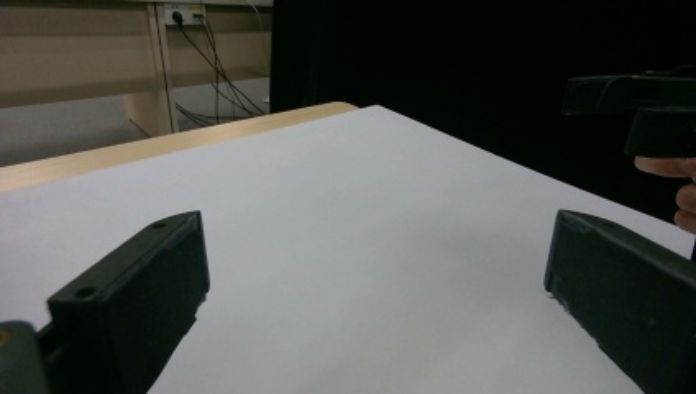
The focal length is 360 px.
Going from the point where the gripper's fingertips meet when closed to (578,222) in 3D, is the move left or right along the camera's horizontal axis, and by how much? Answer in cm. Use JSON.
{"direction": "right", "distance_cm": 3.9}

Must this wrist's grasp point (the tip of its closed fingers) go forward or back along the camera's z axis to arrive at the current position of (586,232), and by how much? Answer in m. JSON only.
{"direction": "back", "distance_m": 0.041}

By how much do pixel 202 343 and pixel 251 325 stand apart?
0.034 meters

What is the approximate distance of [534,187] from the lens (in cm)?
47.9

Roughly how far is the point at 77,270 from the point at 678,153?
0.393 meters

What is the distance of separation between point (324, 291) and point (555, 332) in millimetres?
187

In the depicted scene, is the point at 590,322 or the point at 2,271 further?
the point at 2,271

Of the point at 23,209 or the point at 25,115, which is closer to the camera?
the point at 23,209

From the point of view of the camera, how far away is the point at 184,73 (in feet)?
5.341

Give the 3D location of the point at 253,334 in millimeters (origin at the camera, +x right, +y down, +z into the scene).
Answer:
(-66, 95, 248)

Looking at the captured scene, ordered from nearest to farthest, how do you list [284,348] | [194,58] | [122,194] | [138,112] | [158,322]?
[158,322]
[284,348]
[122,194]
[194,58]
[138,112]

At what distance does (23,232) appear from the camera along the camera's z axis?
0.300m

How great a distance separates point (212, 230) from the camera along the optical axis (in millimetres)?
334

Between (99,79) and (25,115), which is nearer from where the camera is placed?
(99,79)

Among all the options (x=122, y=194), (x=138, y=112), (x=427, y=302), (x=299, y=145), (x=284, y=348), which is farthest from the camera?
(x=138, y=112)

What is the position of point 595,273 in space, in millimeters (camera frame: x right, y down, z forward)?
(49, 15, 70)

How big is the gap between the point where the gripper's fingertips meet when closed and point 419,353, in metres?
0.177

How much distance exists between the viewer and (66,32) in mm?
1282

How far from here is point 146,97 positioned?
1.756 m

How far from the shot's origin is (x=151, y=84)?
5.129 feet

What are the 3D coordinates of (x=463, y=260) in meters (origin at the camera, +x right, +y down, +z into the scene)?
(0.111, 0.060, 0.342)

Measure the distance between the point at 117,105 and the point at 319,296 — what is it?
8.472 ft

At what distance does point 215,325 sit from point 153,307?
0.204 m

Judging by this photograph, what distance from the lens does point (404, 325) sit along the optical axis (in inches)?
10.62

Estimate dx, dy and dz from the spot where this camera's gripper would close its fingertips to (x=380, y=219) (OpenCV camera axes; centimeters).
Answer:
(2.5, 1.6, 27.0)

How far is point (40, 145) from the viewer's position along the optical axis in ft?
5.828

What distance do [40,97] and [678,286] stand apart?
1788mm
